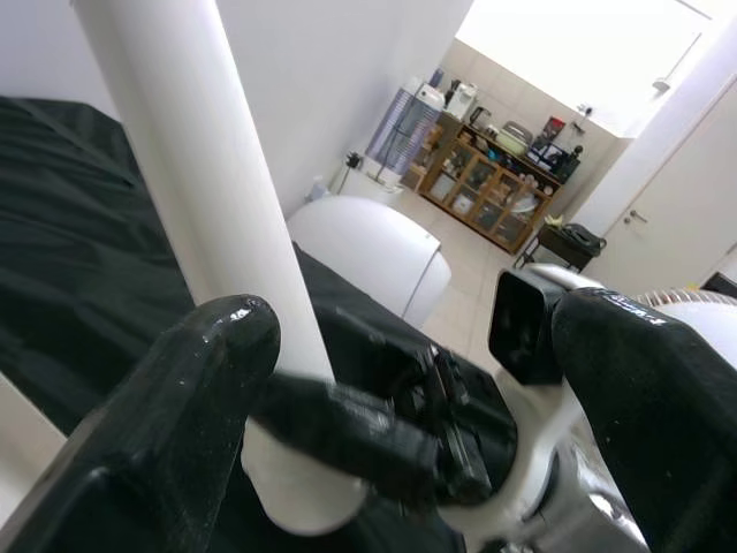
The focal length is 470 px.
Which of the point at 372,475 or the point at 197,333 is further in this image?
the point at 372,475

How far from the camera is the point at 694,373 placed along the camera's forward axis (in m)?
0.065

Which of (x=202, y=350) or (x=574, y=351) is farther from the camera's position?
(x=574, y=351)

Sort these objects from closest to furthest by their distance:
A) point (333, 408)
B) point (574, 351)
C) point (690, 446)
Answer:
point (690, 446)
point (574, 351)
point (333, 408)

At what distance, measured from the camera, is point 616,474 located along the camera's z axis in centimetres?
8.0

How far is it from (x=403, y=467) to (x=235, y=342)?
0.322ft

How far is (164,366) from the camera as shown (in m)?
0.066

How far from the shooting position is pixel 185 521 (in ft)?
0.208

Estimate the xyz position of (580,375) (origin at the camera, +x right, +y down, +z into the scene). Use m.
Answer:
(0.041, 0.020, 0.092)

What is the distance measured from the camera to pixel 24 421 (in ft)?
0.735

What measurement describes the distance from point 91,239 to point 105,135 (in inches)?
8.79

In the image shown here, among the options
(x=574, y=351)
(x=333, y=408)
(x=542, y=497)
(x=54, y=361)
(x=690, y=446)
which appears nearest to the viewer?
(x=690, y=446)

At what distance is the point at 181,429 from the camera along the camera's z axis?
0.061 metres

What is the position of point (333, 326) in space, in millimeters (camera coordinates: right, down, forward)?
(-16, 22, 198)

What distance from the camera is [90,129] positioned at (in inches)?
20.58

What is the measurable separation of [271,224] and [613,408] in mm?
126

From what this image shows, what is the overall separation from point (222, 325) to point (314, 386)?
79 millimetres

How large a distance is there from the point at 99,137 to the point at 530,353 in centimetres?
52.6

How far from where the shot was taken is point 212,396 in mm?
70

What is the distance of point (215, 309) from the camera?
8.4 cm

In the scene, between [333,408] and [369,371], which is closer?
[333,408]

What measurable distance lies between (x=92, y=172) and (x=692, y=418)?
51.6 centimetres

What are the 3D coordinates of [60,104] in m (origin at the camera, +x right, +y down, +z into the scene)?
(-0.361, -0.197, 0.538)
